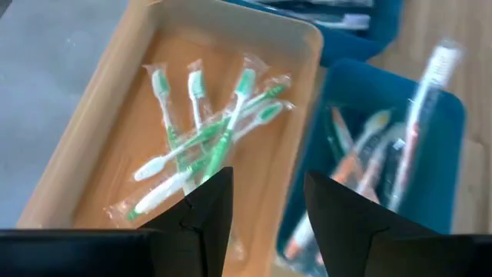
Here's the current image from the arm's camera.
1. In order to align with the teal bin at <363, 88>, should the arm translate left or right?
I'm going with right.
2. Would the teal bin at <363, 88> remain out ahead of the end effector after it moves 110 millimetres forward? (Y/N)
Y.
